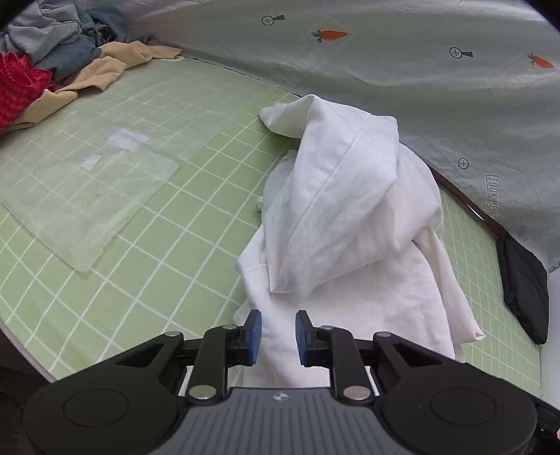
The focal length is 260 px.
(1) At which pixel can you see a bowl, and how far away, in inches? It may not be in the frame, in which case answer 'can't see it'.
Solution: can't see it
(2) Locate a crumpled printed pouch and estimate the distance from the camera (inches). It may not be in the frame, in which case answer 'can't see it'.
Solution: can't see it
(3) Range to the translucent plastic sheet at 88,196? It may not be in the frame, in which case answer 'can't see it'.
Solution: 9.8 inches
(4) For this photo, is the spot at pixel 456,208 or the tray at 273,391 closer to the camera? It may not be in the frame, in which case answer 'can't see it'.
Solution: can't see it
(5) Compute the depth of the spot at pixel 269,392 in camera coordinates.
Solution: 2.4 inches
(6) As seen in the photo, which lies farther from the camera: the spot at pixel 101,429 or the grey carrot-print sheet at 385,63? It may not be in the frame, in which case answer 'can't see it'.
Solution: the grey carrot-print sheet at 385,63
(7) Any green checked mat in view?
Solution: yep
